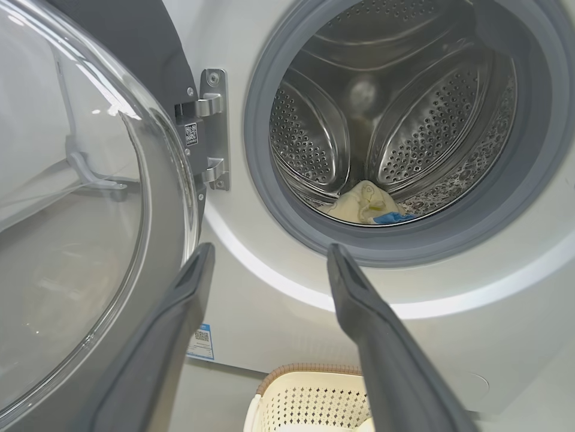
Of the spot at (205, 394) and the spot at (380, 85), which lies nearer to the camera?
spot at (205, 394)

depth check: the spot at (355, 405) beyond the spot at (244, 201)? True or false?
true

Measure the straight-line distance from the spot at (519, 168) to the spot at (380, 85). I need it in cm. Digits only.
35.4

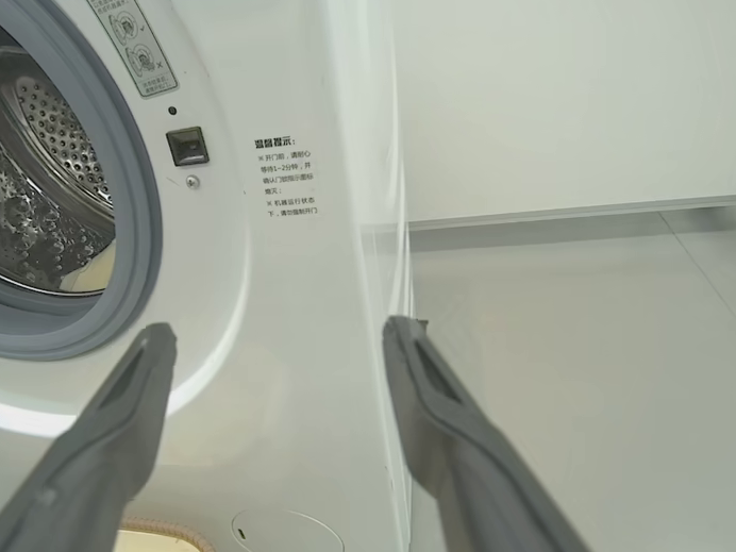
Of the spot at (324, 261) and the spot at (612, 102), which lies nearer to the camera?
spot at (324, 261)

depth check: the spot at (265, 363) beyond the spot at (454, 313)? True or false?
false

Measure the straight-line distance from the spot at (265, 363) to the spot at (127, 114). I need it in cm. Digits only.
18.5

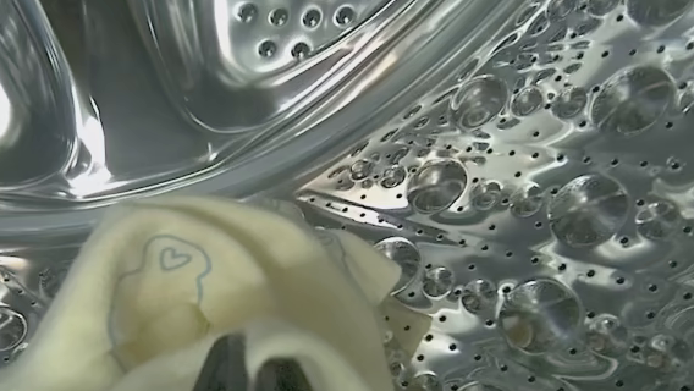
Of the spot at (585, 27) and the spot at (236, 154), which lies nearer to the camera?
spot at (585, 27)

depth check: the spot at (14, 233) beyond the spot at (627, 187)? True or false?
true

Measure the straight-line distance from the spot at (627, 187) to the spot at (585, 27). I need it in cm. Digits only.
7.1

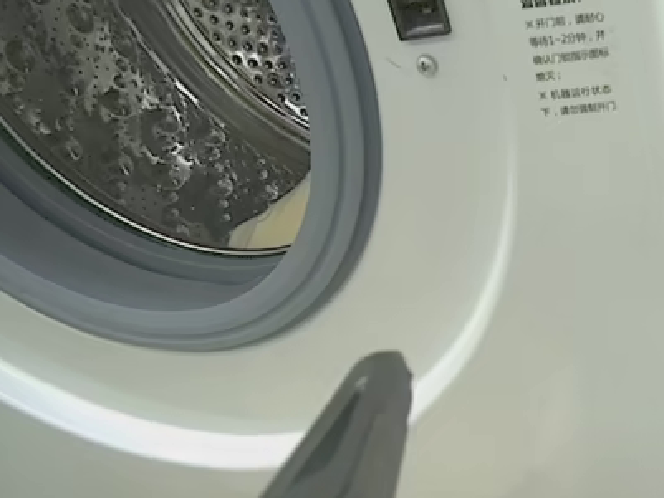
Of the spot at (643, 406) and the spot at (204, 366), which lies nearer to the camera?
spot at (643, 406)

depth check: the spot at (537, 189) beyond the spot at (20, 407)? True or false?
false

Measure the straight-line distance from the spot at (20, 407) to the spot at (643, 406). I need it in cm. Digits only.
39.9

